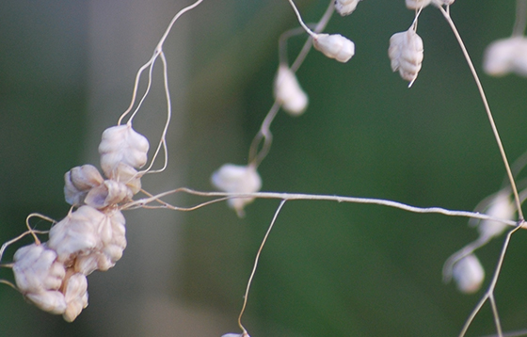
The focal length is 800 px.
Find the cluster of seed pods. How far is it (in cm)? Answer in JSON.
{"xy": [84, 228], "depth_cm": 6.7}
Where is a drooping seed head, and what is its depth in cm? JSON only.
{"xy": [406, 54], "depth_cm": 7.0}
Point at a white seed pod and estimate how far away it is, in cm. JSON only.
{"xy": [39, 277], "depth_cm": 6.7}
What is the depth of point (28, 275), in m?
0.067
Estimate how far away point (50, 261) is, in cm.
6.7
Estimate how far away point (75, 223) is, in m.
0.067
